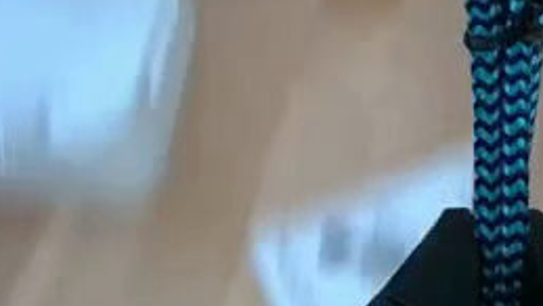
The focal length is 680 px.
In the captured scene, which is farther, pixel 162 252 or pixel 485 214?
pixel 162 252

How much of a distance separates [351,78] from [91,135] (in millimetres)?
145

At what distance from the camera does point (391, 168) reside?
338 millimetres

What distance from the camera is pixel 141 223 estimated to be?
0.34m

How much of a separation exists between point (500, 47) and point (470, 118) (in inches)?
11.06

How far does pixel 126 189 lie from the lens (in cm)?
33.3

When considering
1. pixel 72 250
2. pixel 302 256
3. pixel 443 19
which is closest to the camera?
pixel 302 256

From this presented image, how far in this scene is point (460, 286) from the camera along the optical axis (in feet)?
0.24

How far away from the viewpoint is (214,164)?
34.9 cm

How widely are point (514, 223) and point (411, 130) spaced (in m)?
0.27

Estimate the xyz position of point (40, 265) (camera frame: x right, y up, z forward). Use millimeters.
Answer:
(-101, -50, 335)

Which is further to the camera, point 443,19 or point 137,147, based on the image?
point 443,19

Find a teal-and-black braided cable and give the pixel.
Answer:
(504,55)

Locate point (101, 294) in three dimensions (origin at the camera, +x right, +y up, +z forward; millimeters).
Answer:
(-73, -63, 326)

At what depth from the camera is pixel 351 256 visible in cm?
30.1

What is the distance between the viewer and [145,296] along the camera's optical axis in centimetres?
32.3

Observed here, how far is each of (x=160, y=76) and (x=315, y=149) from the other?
83 mm

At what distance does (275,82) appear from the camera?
0.37 metres
